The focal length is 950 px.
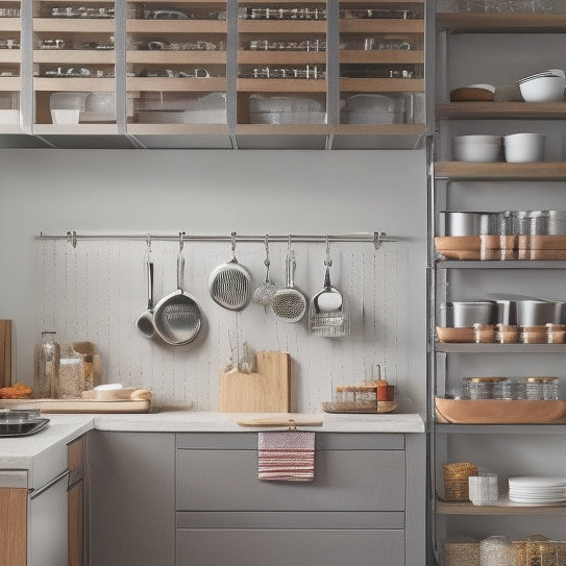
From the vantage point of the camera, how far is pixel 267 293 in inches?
170

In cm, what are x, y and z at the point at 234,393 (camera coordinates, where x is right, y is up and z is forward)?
(-22, -50, 427)

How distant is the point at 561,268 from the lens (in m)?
3.90

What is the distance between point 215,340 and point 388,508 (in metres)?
1.13

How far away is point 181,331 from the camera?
434 cm

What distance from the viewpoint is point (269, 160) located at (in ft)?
14.4

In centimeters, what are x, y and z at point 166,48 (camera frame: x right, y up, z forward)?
(-48, 97, 396)

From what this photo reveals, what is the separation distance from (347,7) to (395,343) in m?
1.49

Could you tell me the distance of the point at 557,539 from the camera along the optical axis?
416 cm

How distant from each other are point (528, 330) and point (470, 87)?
1069 mm

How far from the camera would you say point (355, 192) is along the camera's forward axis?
14.3ft

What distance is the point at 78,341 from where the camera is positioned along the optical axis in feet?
14.4

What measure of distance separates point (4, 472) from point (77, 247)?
162 cm

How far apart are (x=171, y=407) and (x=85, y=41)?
5.33 ft

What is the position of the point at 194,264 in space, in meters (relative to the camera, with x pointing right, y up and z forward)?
(-0.41, 0.09, 4.39)

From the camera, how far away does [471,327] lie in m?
3.90

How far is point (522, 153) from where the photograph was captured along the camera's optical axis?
395 centimetres

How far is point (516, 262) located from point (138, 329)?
1717mm
